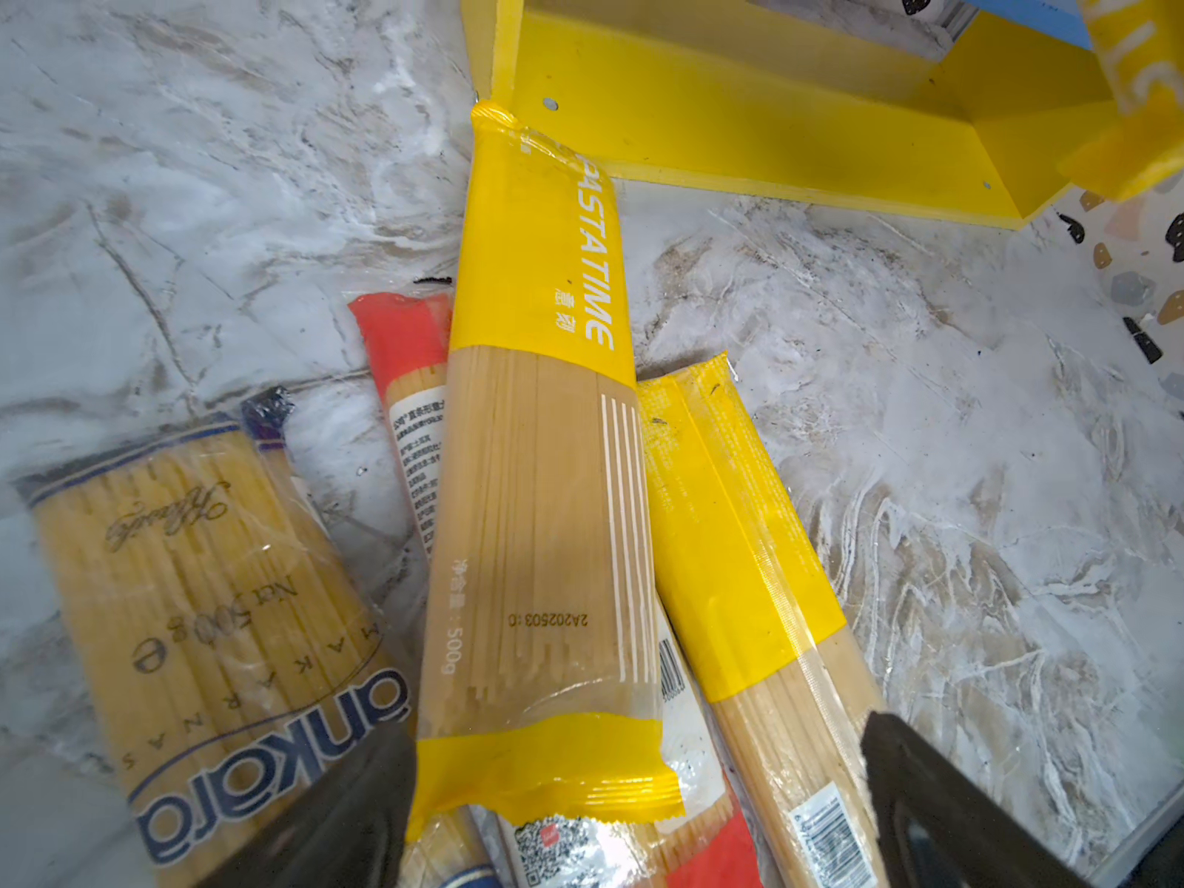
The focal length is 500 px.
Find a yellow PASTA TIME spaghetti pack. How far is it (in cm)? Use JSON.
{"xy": [539, 461], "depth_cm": 18.6}
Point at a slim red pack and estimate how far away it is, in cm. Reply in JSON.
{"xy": [400, 339], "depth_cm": 21.1}
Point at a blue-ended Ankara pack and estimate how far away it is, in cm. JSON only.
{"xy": [208, 585], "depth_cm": 15.7}
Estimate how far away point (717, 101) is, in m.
0.373
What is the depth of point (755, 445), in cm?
25.7
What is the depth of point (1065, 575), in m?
0.345
